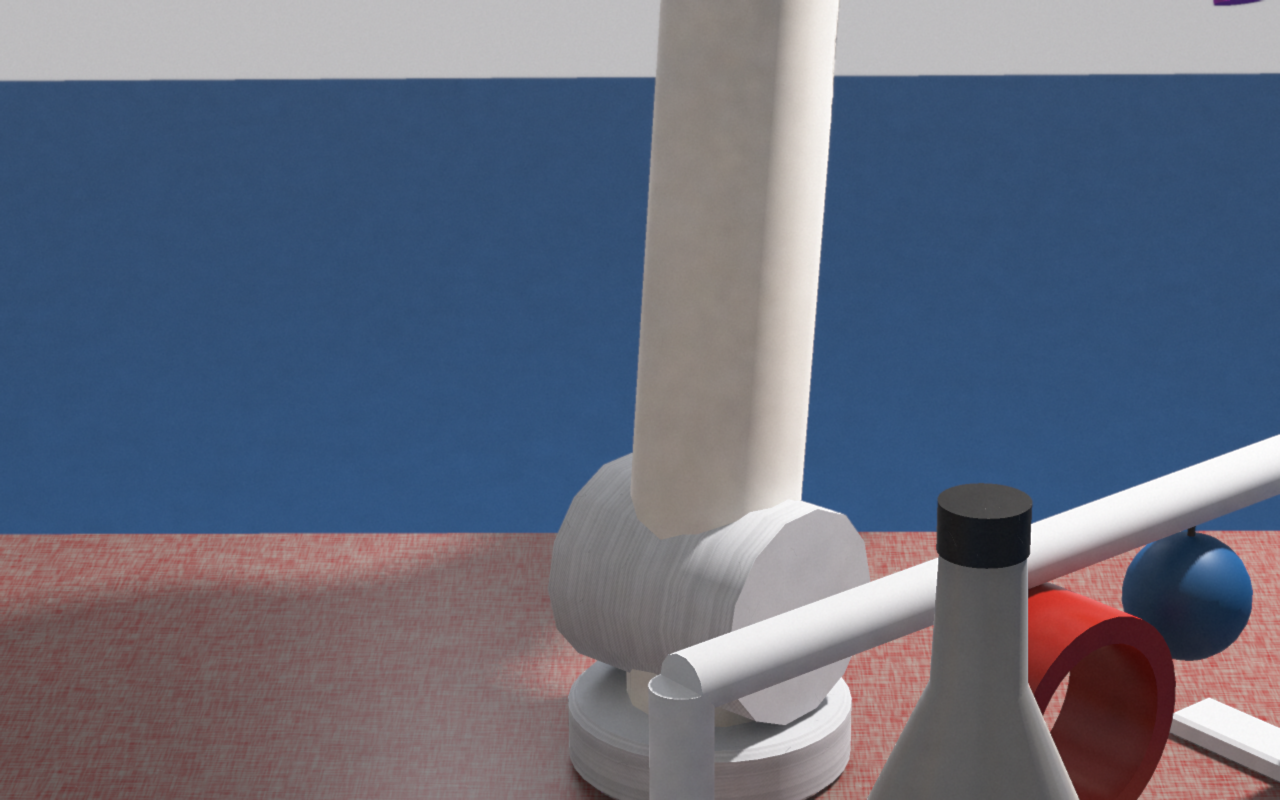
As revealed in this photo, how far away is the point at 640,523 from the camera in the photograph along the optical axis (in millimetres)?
1341

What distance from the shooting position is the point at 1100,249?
4.40 metres

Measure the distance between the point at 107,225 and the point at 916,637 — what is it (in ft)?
10.61

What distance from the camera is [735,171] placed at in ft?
4.18

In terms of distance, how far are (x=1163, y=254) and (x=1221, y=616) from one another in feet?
10.50

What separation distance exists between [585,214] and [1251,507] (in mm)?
1504

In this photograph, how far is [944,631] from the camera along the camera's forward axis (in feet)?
3.00

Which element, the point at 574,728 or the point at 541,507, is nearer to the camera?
the point at 574,728

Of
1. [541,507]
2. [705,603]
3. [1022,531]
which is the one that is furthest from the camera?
[541,507]

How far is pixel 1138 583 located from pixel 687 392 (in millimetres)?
221

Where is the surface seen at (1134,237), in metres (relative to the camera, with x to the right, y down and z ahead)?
(0.769, -0.253, 4.456)

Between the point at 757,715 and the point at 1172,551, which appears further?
the point at 757,715

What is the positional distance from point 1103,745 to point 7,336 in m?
3.07

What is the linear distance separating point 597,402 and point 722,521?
2464 mm

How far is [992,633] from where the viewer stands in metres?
0.91

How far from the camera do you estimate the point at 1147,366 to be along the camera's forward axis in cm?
389.3

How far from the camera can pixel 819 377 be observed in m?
3.87

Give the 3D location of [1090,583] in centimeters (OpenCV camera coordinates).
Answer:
(25.0, 10.2, 159.0)

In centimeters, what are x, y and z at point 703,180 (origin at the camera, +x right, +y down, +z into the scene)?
(2.8, -9.8, 128.1)

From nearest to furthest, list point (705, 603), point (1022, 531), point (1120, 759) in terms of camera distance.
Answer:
point (1022, 531), point (1120, 759), point (705, 603)

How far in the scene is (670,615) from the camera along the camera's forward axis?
1.32 metres

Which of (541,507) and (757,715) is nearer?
(757,715)

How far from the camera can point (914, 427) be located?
3682 mm
